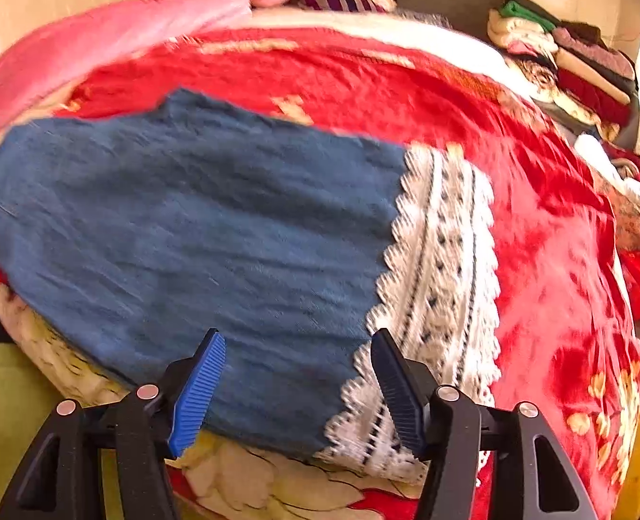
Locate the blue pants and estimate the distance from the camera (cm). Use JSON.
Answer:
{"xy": [200, 225], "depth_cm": 16.6}

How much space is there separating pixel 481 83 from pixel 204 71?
0.447 m

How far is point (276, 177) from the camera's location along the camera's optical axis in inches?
6.88

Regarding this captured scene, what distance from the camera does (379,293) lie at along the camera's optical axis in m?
0.149

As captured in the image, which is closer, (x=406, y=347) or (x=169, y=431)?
(x=169, y=431)

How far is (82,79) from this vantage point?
1.169 feet

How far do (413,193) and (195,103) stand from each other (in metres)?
0.202

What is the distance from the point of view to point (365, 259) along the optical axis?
6.28 inches

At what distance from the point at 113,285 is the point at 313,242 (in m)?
0.122

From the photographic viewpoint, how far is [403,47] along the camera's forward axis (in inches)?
20.23

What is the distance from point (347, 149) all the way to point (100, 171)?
0.683 feet

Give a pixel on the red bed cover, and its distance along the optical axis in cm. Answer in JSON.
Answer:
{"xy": [534, 246], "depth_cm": 18.0}

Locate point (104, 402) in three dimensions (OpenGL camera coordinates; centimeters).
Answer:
(-11.9, -8.0, -11.8)

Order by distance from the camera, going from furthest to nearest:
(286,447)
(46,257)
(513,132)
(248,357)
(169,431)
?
1. (513,132)
2. (46,257)
3. (248,357)
4. (286,447)
5. (169,431)

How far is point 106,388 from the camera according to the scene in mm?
121

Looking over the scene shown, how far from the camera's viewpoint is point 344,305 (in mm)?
145

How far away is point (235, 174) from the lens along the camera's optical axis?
7.10 inches

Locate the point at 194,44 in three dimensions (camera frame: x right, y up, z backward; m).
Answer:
(-0.270, 0.491, -0.489)
